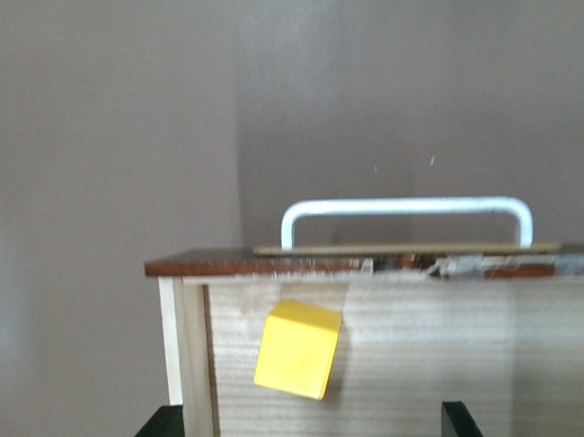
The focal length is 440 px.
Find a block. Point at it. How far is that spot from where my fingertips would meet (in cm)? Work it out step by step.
Where the fingertips would meet: pixel (313, 411), depth ≈ 16.4 cm
Block: pixel (299, 349), depth ≈ 28.9 cm
Forward = object depth - fingertip depth = 28.9 - 16.4 = 12.5 cm
Right of the fingertips ≈ -1.8 cm
Down from the fingertips ≈ 0.4 cm
Straight-line distance = sqrt(forward^2 + right^2 + down^2) = sqrt(12.5^2 + (-1.8)^2 + 0.4^2) = 12.6 cm
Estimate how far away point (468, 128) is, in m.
0.415
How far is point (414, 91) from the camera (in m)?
0.411
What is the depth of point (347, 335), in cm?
33.9
